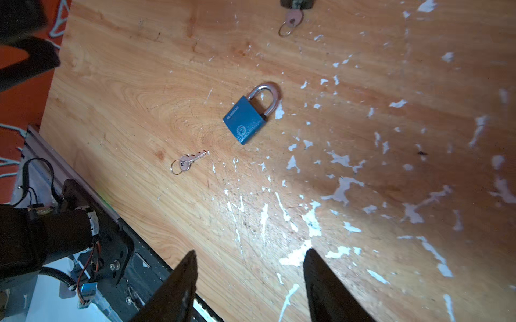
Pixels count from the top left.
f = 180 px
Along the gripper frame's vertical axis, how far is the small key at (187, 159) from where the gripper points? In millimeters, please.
down by 22 mm
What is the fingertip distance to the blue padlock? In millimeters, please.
131 mm
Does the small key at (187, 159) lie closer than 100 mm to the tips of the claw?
no
